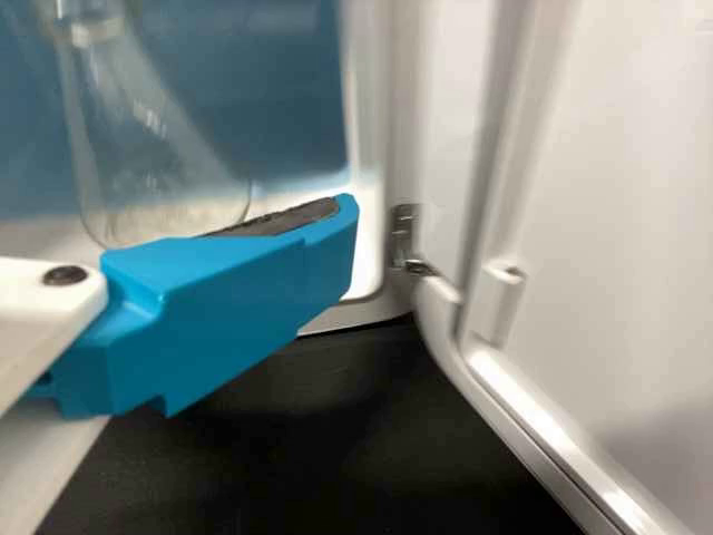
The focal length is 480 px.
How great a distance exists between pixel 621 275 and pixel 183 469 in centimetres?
17.8

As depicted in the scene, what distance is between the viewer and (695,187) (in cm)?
9.8

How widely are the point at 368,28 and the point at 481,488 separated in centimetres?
17.3

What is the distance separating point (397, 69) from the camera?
0.498 feet

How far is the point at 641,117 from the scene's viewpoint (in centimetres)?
10.1

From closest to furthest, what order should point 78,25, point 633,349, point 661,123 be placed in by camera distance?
point 661,123, point 633,349, point 78,25

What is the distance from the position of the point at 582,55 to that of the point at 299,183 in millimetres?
195

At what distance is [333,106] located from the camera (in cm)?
33.8

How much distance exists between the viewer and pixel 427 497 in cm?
18.9

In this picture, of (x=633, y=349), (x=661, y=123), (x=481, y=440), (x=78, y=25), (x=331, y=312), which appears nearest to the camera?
(x=661, y=123)

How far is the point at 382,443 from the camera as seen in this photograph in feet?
0.67

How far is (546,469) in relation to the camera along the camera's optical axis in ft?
0.58

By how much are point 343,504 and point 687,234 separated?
15.0 cm

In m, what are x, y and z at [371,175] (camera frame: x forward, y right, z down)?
(0.199, 0.008, -0.038)

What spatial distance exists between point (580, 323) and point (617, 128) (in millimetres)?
58

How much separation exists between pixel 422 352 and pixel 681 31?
0.551 feet

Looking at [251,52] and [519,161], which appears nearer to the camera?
[519,161]

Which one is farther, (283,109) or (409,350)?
(283,109)

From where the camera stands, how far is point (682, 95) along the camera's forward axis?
0.304 feet

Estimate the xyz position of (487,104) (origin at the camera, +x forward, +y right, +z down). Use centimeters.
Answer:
(12.9, 3.6, -4.3)

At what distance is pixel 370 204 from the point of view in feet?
0.69

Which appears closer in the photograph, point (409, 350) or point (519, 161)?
point (519, 161)

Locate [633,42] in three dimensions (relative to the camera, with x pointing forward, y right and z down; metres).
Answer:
(0.096, 0.055, -0.044)
